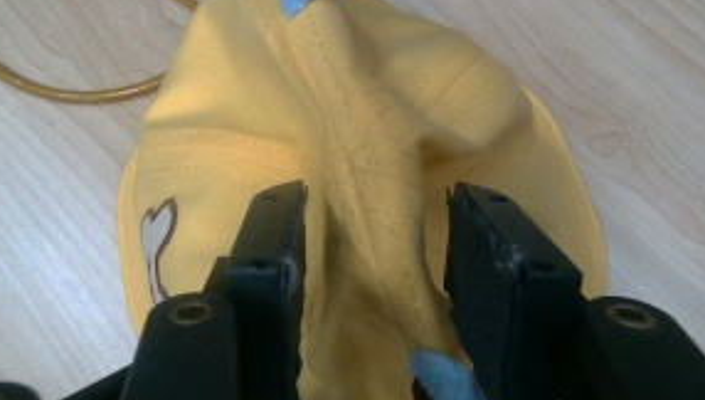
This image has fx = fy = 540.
viewer distance to the yellow hat at [358, 144]: 9.6 cm
estimated depth of the spot at pixel [257, 277]: 7.4 cm
real distance the spot at pixel [518, 356] to the yellow hat at [358, 144]: 4.4 cm
the spot at pixel [72, 75] vs the spot at pixel [186, 314] depth delta: 16.9 cm
depth at the spot at pixel [518, 356]: 7.7 cm
depth reading for the spot at pixel [647, 354]: 6.4 cm
greater camera distance (the spot at pixel [691, 117], the spot at pixel [245, 77]): the spot at pixel [691, 117]
3D distance between the spot at pixel [257, 277] and the spot at pixel [691, 117]: 23.7 cm
